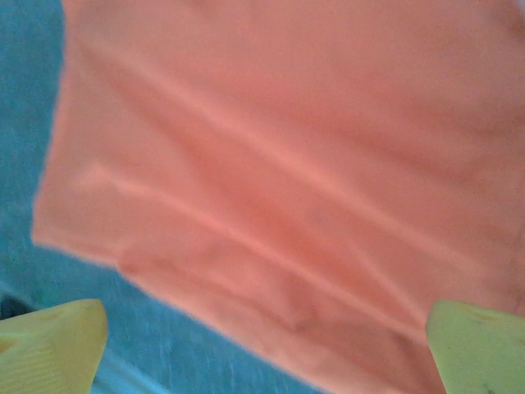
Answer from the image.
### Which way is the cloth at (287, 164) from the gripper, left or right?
Should be right.

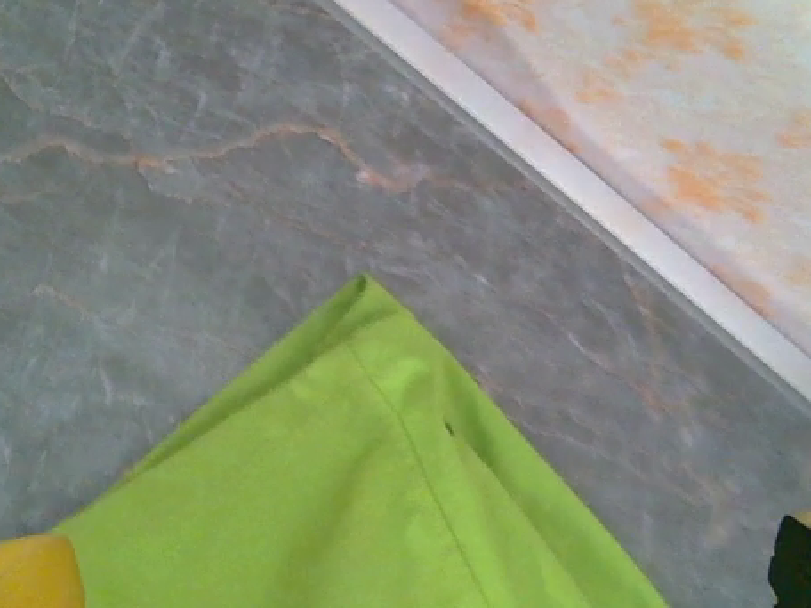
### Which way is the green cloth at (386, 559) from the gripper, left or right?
Should be left.

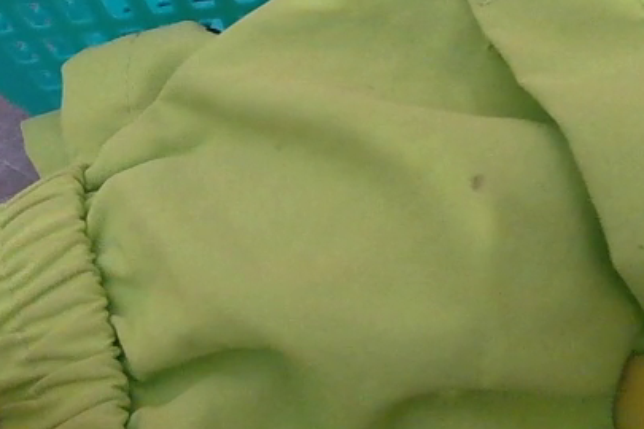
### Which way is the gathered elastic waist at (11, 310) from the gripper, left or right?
Should be left.

